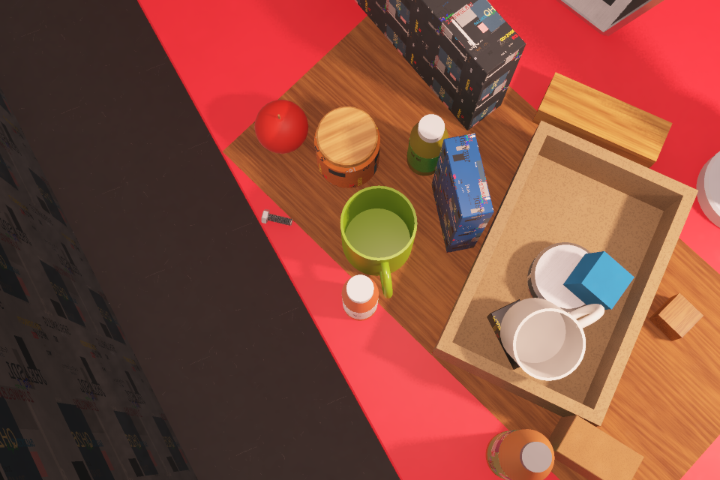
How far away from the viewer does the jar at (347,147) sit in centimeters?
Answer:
about 107.1 centimeters
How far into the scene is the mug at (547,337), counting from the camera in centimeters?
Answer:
about 106.8 centimeters
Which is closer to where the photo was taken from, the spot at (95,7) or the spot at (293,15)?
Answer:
the spot at (293,15)
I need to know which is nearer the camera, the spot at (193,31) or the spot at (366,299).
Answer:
the spot at (366,299)
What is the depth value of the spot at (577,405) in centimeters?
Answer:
about 102.6 centimeters
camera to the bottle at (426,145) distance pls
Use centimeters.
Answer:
about 106.7 centimeters
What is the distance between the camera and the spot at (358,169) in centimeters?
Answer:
about 108.5 centimeters
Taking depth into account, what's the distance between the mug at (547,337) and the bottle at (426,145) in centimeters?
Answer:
about 26.2 centimeters
